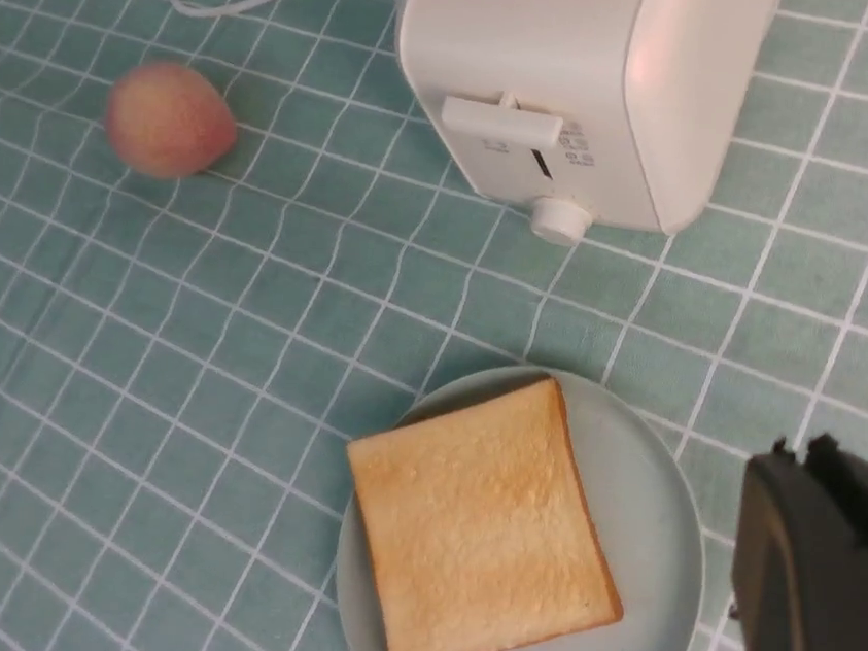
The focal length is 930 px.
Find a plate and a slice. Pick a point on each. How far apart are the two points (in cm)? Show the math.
Plate: pixel (636, 489), depth ≈ 46.5 cm
Slice: pixel (485, 551), depth ≈ 43.1 cm
Gap in the image plane ≈ 8.0 cm
Depth gap = 46.5 - 43.1 = 3.4 cm
Straight-line distance = √(gap in the image plane² + depth gap²) = √(8.0² + 3.4²) = 8.7 cm
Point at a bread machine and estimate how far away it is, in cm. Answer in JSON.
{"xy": [577, 62], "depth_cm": 37.9}
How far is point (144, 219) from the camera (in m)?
0.675
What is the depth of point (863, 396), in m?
0.449
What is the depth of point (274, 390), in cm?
58.0
